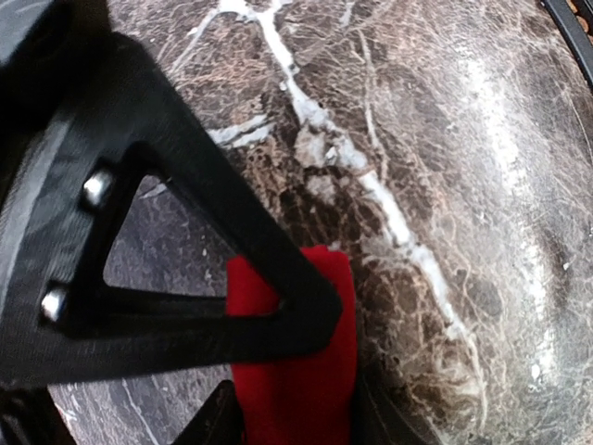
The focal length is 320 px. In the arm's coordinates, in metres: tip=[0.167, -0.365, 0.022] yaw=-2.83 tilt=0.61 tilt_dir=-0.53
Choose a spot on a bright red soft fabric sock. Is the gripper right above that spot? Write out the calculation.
Bright red soft fabric sock: pixel (293, 399)
Spot straight below the gripper: (295, 389)
Error right in the image ≈ 0.006 m
Error up in the image ≈ 0.005 m (measured in the arm's xy plane; from this camera angle, the point appears below the landing spot)
Image right, in the arm's axes = (cos(yaw), sin(yaw)) = (cos(-2.83), sin(-2.83)) = (-0.952, -0.307)
Image up, in the arm's axes = (-sin(yaw), cos(yaw)) = (0.307, -0.952)
Move = error right * image right + error up * image up = 0.006 * (-0.952, -0.307) + 0.005 * (0.307, -0.952) = (-0.004, -0.007) m
New position = tip + move = (0.167, -0.365) + (-0.004, -0.007) = (0.163, -0.372) m
Length of the move = sqrt((-0.004)^2 + (-0.007)^2) = 0.008 m
Lined up (within 0.02 m)? 0.008 < 0.02, so yes
